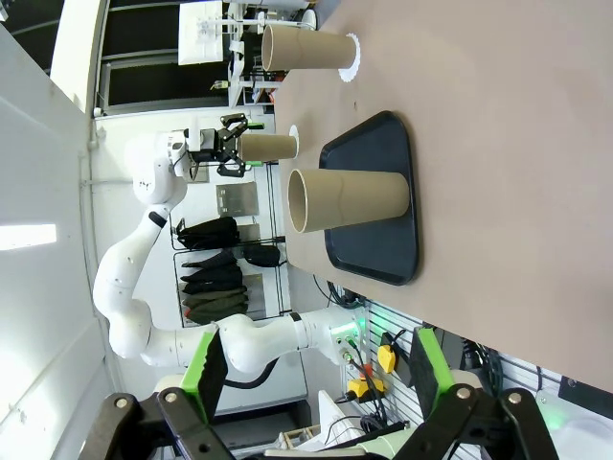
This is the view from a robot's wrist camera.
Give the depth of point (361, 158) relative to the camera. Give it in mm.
Approximately 606 mm
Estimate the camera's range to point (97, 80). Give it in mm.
Approximately 3402 mm
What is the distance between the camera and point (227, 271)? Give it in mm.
Approximately 3992 mm
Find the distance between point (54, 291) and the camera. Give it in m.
Approximately 2.438 m
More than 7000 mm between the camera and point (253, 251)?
Nope
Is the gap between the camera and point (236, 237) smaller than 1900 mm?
Nope
